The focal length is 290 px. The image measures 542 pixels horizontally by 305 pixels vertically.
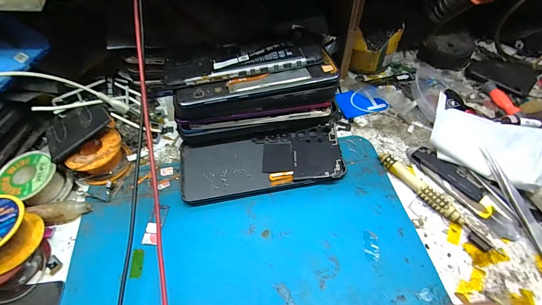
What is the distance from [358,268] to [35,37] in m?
0.377

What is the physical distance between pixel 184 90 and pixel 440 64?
33.7 cm

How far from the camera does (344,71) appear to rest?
379 millimetres

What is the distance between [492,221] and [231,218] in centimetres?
23.6

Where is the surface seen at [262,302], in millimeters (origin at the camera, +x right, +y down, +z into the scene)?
(-6, 117, 228)

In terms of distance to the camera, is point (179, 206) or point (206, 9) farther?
point (206, 9)

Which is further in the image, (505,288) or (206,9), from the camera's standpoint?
(206,9)

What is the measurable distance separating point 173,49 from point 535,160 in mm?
372

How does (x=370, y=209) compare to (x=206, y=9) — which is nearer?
(x=370, y=209)

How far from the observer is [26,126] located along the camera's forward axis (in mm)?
311

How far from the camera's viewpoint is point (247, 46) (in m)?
0.310

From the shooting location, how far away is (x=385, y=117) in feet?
1.134

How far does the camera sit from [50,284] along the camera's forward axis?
238 mm

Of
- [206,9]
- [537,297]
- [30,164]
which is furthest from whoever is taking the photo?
[206,9]

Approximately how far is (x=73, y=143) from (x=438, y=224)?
0.341 metres

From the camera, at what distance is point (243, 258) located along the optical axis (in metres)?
0.249

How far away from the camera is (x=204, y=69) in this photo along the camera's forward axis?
28.5cm

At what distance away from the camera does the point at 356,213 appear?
27.1 cm

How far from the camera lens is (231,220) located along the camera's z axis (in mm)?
271

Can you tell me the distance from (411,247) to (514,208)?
10.3 cm

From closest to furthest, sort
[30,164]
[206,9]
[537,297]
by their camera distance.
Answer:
[537,297] → [30,164] → [206,9]

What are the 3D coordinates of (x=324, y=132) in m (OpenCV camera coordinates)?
(0.058, -0.022, 0.317)

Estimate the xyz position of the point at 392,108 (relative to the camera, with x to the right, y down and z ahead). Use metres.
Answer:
(0.145, -0.052, 0.349)
